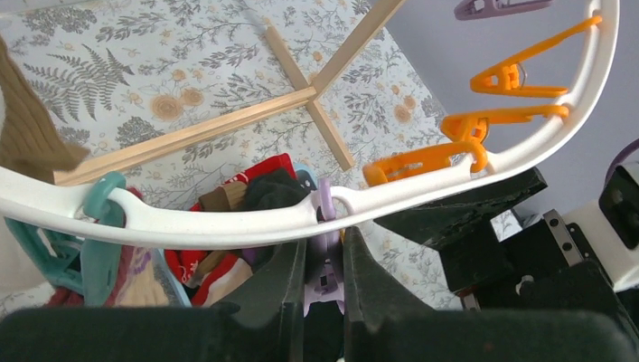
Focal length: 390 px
### For my depth test, please say which of pixel (434, 109) and pixel (87, 209) is the farther object. Answer in a sentence.
Of pixel (434, 109) and pixel (87, 209), the one with the larger depth is pixel (434, 109).

### For this image, determine the depth of pixel (382, 36). Answer in a sentence.
Measured from the camera, pixel (382, 36) is 804 millimeters away.

### I want to know how far pixel (354, 11) is from the camera. Answer in a sentence.
In this image, the depth of pixel (354, 11) is roughly 789 millimeters.

### How far back from the lens is pixel (326, 25)? Answer in a sentence.
Relative to the camera, pixel (326, 25) sits at a depth of 738 millimeters.

